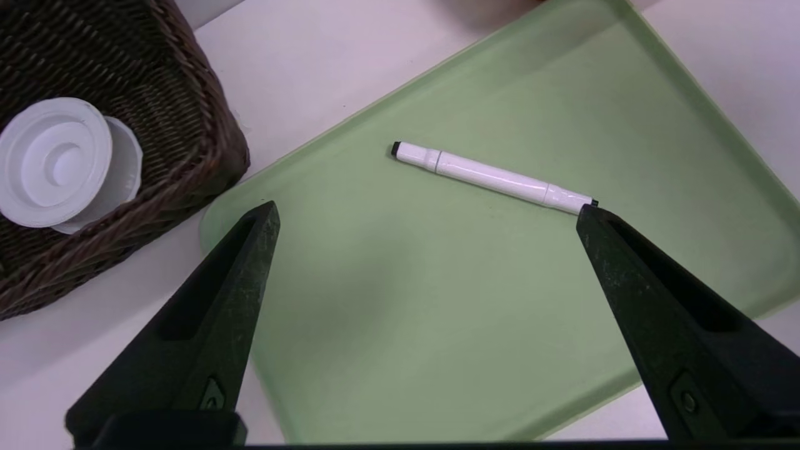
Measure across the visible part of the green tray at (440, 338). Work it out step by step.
True size ≈ 38.8 cm
Edges: (260, 374), (726, 120)
Size in pixels = √((726 − 260)² + (374 − 120)²) = 531 px
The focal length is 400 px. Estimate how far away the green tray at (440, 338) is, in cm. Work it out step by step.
Distance = focal length × true size / size in pixels = 400 × 38.8 / 531 = 29.2 cm
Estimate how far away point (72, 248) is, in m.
0.24
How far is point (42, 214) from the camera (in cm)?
30.4
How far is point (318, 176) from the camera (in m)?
0.33
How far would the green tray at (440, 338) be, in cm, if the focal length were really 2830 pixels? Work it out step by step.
Distance = focal length × true size / size in pixels = 2830 × 38.8 / 531 = 206.8 cm
